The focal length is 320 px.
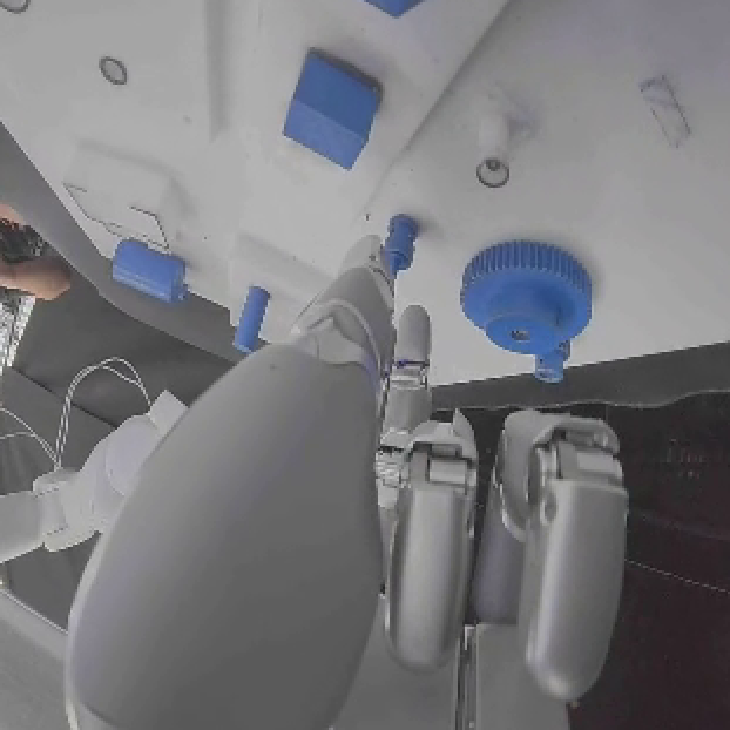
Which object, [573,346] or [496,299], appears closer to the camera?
[496,299]

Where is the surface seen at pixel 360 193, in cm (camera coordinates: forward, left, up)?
(12.0, 0.0, 5.4)

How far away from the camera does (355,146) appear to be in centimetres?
8.0

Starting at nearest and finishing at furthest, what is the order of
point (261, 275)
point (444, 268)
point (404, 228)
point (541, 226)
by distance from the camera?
point (541, 226) < point (404, 228) < point (444, 268) < point (261, 275)

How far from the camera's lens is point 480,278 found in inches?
5.52

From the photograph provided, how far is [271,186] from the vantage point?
0.140m

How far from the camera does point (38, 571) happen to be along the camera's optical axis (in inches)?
29.80

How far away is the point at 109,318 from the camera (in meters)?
1.005

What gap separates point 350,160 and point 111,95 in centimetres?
10.7

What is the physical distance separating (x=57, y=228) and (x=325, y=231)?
365mm

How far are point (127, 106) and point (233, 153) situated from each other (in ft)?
0.166

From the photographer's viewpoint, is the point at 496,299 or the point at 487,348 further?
the point at 487,348

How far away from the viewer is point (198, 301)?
0.347m

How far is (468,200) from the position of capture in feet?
0.393

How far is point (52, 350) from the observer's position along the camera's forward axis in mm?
929

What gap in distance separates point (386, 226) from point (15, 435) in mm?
1626

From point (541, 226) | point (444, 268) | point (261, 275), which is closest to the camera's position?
point (541, 226)

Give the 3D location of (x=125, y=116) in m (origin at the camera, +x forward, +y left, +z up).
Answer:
(0.097, 0.098, 0.092)

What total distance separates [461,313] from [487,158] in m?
0.118

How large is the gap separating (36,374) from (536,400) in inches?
66.98

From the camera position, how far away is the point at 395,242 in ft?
0.454

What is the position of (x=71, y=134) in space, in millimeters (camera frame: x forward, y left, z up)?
(110, 155, 110)

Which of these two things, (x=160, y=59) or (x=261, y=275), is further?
(x=261, y=275)
